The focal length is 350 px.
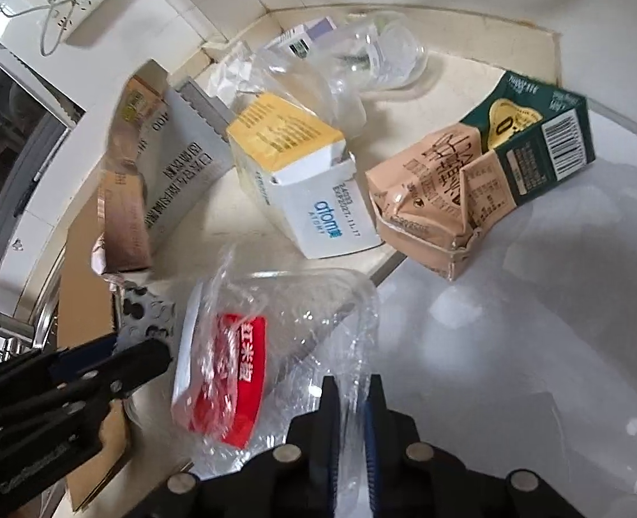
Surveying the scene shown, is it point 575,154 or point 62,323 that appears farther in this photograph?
point 62,323

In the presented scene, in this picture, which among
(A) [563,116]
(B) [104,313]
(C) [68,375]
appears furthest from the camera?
(B) [104,313]

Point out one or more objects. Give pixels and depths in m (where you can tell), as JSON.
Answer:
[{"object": "red-and-white packet", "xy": [225, 375], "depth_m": 0.125}, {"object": "clear plastic bag", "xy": [292, 335]}]

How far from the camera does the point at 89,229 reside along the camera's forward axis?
1.455ft

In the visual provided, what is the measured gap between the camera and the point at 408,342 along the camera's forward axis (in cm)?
14.5

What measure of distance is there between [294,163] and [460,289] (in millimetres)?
93

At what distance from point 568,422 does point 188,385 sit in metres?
0.152

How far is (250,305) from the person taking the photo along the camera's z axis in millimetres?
138

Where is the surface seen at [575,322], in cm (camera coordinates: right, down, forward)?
(10.5, 2.4, 11.0)

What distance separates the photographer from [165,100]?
0.218 meters

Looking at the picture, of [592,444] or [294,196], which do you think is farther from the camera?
[294,196]

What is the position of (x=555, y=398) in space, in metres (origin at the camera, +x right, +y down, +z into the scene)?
(0.092, 0.052, 0.102)

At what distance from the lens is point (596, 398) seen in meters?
0.093

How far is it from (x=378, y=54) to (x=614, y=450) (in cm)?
24.9

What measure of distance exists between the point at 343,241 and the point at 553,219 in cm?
10.3

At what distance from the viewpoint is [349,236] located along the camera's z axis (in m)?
0.162

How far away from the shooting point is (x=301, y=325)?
0.134m

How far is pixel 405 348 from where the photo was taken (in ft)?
0.475
